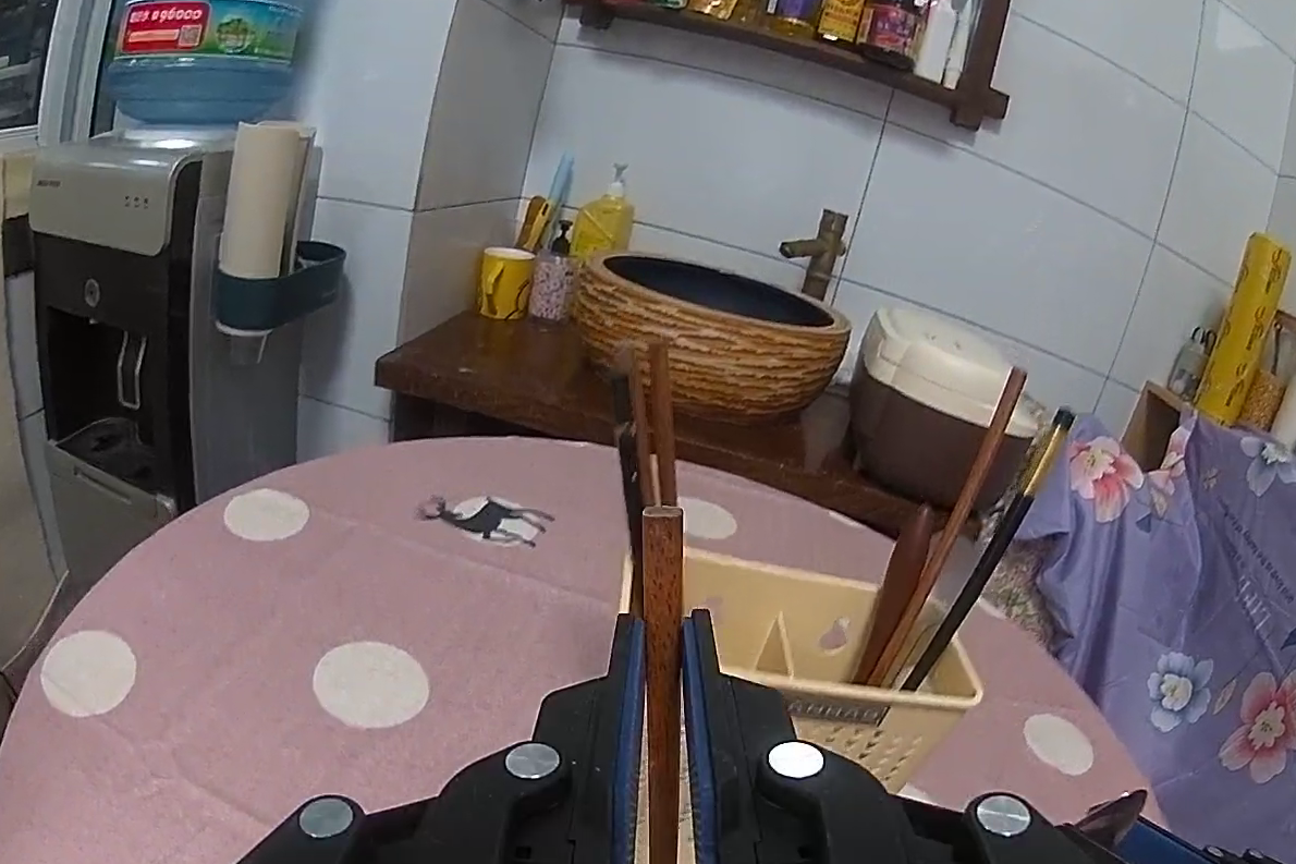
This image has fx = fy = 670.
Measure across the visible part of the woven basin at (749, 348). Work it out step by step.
Physical size ≈ 35.0 cm
Edge pixels: (574, 307), (835, 373)
Size in pixels = sqrt((835 - 574)^2 + (373 - 307)^2) = 269 px
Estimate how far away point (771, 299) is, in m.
1.055
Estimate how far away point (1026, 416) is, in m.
0.722
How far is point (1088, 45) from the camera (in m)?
0.864
